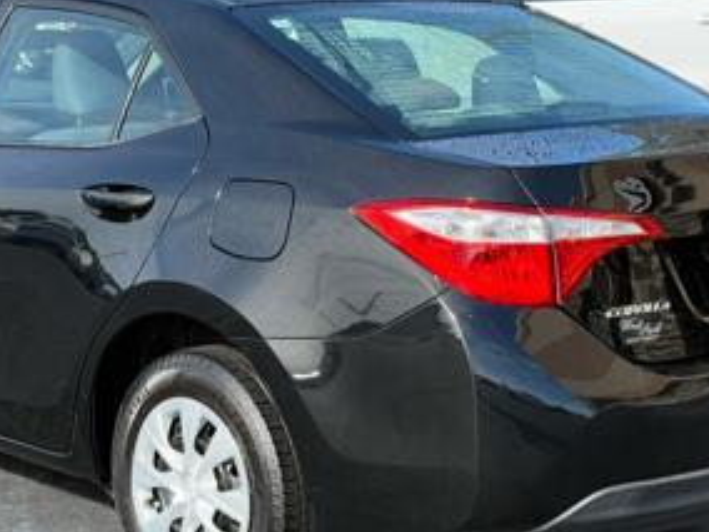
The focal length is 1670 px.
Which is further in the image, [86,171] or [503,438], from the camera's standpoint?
[86,171]

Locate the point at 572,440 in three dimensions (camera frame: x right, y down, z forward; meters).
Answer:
(0.46, 0.37, 3.57)

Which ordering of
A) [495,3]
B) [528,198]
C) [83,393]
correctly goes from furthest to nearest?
[495,3] > [83,393] > [528,198]

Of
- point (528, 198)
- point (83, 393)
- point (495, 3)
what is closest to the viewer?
point (528, 198)

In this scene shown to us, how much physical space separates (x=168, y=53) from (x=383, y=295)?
1044mm

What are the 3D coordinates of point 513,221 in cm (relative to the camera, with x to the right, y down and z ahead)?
(33, -9, 354)

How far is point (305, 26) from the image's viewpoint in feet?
14.2

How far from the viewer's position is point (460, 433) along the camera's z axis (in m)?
3.59

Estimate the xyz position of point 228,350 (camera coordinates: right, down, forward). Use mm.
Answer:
(-296, 199, 3907)

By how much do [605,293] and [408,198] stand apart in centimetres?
47

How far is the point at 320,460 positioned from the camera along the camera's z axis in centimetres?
375

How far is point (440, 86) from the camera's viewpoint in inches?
167

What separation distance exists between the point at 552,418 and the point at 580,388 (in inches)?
3.5

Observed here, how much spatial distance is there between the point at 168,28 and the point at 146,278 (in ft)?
2.34

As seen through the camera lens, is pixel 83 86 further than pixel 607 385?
Yes

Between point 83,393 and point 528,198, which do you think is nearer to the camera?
point 528,198

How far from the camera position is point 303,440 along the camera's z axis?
12.4 ft

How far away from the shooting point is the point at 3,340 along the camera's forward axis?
447 centimetres

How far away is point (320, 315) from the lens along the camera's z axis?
3697 millimetres

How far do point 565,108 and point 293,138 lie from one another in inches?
32.3

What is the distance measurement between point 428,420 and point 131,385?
0.95m

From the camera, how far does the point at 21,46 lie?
469 centimetres

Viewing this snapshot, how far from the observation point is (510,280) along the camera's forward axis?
11.6 ft
